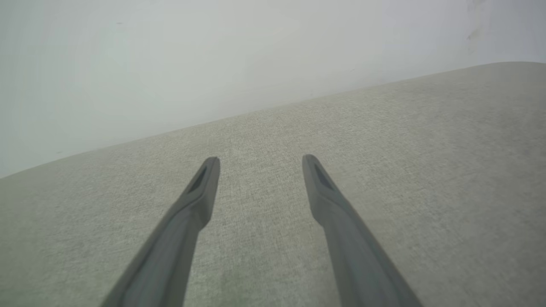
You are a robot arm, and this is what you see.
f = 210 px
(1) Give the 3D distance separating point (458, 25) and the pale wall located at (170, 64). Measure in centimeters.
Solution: 72.8 cm
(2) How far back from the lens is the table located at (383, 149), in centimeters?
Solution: Its depth is about 19.9 cm.
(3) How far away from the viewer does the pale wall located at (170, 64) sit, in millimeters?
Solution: 445 mm.
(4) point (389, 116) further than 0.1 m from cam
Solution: Yep.
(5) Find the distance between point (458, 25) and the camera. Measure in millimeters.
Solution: Looks like 528 mm.
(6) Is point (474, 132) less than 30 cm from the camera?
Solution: Yep.
